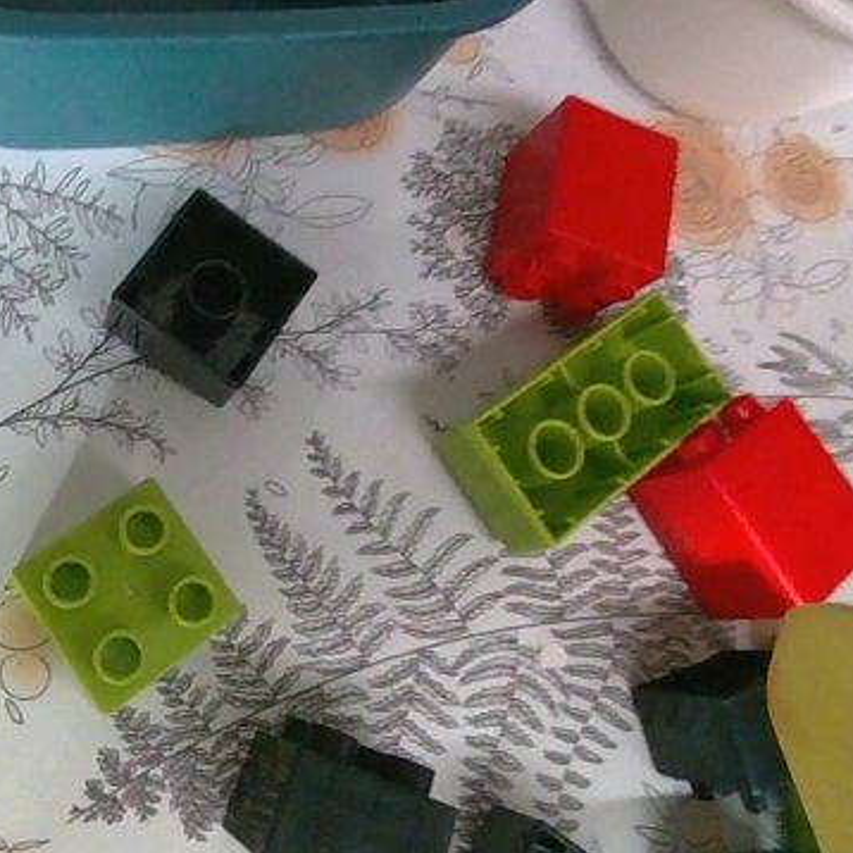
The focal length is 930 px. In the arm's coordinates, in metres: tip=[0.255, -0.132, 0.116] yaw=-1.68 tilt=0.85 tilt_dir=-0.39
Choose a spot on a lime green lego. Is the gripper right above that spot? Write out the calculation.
Lime green lego: at (125, 589)
Spot straight below the gripper: (169, 666)
Error right in the image ≈ -0.008 m
Error up in the image ≈ 0.013 m
Image right, in the arm's axes = (cos(yaw), sin(yaw)) = (cos(-1.68), sin(-1.68)) = (-0.109, -0.994)
Image up, in the arm's axes = (-sin(yaw), cos(yaw)) = (0.994, -0.109)
Move = error right · image right + error up · image up = -0.008 · (-0.109, -0.994) + 0.013 · (0.994, -0.109) = (0.014, 0.007) m
Goal = tip + move = (0.255, -0.132) + (0.014, 0.007) = (0.269, -0.125) m
Length of the move = √(0.014² + 0.007²) = 0.016 m
Lined up (within 0.02 m)? 0.016 < 0.02, so yes
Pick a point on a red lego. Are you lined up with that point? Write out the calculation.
Red lego: at (754, 511)
Spot straight below the gripper: (169, 666)
Error right in the image ≈ 0.124 m
Error up in the image ≈ 0.029 m
Image right, in the arm's axes = (cos(yaw), sin(yaw)) = (cos(-1.68), sin(-1.68)) = (-0.109, -0.994)
Image up, in the arm's axes = (-sin(yaw), cos(yaw)) = (0.994, -0.109)
Move = error right · image right + error up · image up = 0.124 · (-0.109, -0.994) + 0.029 · (0.994, -0.109) = (0.015, -0.126) m
Goal = tip + move = (0.255, -0.132) + (0.015, -0.126) = (0.270, -0.258) m
Length of the move = √(0.015² + (-0.126)²) = 0.127 m
Lined up (within 0.02 m)? 0.127 ≥ 0.02, so no
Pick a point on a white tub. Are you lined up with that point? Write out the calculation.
White tub: at (744, 25)
Spot straight below the gripper: (169, 666)
Error right in the image ≈ 0.131 m
Error up in the image ≈ 0.143 m
Image right, in the arm's axes = (cos(yaw), sin(yaw)) = (cos(-1.68), sin(-1.68)) = (-0.109, -0.994)
Image up, in the arm's axes = (-sin(yaw), cos(yaw)) = (0.994, -0.109)
Move = error right · image right + error up · image up = 0.131 · (-0.109, -0.994) + 0.143 · (0.994, -0.109) = (0.128, -0.146) m
Goal = tip + move = (0.255, -0.132) + (0.128, -0.146) = (0.383, -0.278) m
Length of the move = √(0.128² + (-0.146)²) = 0.194 m
Lined up (within 0.02 m)? 0.194 ≥ 0.02, so no
